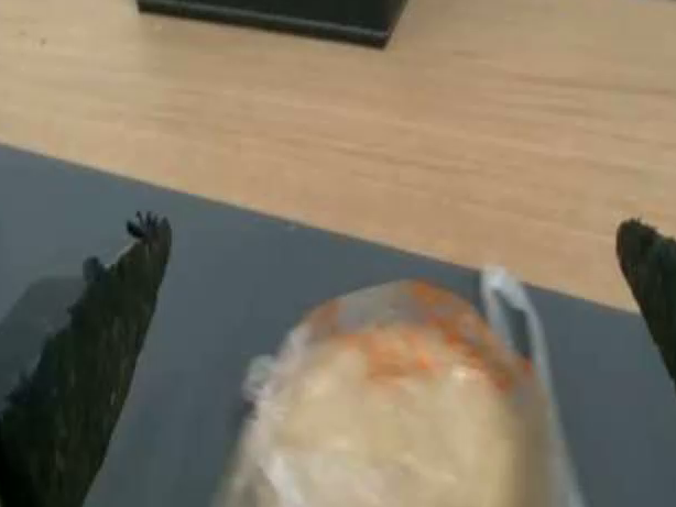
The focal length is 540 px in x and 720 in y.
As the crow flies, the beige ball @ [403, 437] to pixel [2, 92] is 31.8 centimeters.
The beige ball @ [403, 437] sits 11.1 centimeters from the camera.
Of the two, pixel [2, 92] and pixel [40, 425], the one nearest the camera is pixel [40, 425].
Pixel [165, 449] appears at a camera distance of 18.3 centimeters.
